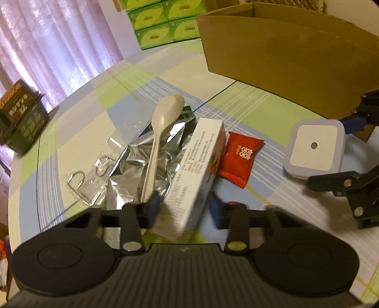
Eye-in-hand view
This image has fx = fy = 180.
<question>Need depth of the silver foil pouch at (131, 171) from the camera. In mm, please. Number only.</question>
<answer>178</answer>
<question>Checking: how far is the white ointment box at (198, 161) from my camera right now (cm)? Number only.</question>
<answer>16.1</answer>
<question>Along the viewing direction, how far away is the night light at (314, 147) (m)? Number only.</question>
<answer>0.146</answer>
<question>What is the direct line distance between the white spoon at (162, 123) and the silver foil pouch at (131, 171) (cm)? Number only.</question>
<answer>5.9</answer>
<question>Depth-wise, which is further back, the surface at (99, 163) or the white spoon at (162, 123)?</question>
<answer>surface at (99, 163)</answer>
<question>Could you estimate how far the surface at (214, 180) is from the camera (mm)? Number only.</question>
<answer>200</answer>
